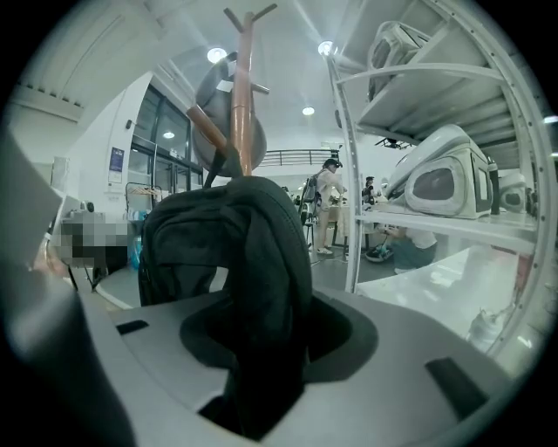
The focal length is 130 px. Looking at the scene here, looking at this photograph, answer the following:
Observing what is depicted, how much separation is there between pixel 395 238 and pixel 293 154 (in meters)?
5.322

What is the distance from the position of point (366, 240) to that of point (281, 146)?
16.243 feet

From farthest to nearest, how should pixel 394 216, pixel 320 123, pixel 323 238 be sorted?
1. pixel 320 123
2. pixel 323 238
3. pixel 394 216

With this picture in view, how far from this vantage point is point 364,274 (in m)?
1.256

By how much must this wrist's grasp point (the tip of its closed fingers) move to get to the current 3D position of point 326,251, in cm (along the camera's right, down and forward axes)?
(74.7, 40.9, 180.6)

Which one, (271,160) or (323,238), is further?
(271,160)

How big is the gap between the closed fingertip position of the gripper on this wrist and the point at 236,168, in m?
0.146

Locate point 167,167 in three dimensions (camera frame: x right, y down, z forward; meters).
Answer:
(-3.249, -1.606, 3.052)

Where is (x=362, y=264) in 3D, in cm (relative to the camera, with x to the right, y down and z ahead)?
(107.4, 55.3, 146.8)

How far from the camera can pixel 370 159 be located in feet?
11.662

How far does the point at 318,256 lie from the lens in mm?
1935

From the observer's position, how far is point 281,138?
502.8 centimetres

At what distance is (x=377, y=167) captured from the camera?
3384 mm

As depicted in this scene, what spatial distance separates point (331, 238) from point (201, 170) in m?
5.338

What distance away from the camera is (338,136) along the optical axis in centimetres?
499.5

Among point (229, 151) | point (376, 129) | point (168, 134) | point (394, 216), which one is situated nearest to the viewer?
point (229, 151)

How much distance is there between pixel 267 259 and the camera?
75mm

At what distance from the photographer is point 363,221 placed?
481mm

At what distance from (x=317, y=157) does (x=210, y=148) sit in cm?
627.8

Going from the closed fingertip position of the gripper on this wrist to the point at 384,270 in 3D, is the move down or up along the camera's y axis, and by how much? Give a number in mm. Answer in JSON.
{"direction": "down", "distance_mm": 512}

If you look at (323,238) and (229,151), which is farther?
(323,238)

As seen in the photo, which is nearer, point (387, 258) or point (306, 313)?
point (306, 313)

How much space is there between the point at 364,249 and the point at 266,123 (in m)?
5.542

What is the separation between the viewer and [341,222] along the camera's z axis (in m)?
1.654

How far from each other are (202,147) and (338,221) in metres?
1.820

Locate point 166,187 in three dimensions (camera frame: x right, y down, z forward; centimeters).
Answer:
(-321.2, -99.3, 308.3)

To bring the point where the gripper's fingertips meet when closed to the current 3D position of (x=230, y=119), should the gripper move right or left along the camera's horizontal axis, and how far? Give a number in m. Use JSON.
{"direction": "left", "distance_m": 0.070}
